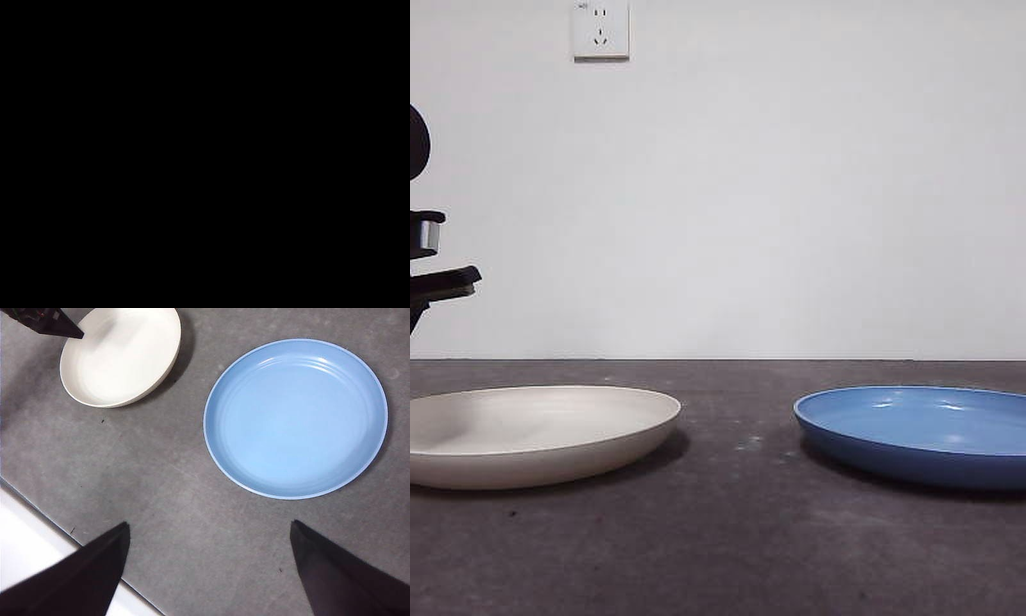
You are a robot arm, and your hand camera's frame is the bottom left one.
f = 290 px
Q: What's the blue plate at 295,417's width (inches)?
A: Approx. 7.9 in.
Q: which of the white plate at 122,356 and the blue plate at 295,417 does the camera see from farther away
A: The white plate.
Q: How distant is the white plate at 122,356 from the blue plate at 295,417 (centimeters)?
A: Approx. 27.6 cm.
